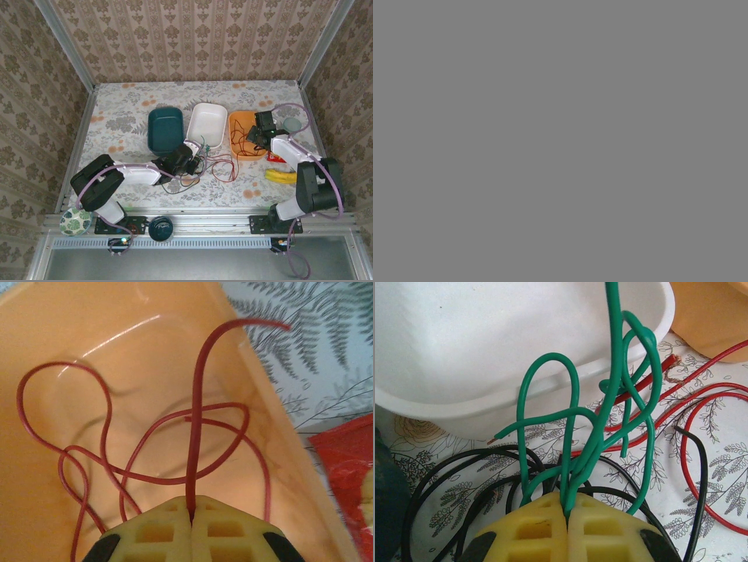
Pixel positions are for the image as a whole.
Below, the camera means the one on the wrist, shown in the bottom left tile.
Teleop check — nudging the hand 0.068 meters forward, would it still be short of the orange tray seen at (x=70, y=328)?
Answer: Yes
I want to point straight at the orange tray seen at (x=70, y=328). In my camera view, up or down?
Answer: Up
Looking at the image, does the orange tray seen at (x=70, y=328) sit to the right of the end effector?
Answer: No
